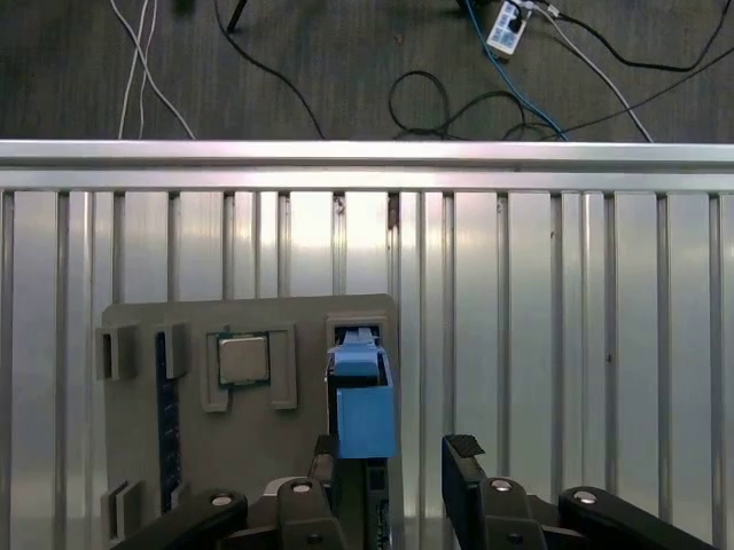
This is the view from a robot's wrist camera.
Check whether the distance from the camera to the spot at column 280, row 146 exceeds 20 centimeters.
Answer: yes
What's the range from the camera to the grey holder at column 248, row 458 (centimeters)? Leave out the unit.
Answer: 31.8
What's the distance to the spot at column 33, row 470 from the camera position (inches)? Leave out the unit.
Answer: 12.8
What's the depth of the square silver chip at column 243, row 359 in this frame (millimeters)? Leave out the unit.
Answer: 310
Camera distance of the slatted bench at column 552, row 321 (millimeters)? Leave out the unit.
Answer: 336
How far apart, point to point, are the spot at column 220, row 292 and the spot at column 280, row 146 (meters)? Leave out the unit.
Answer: 0.115
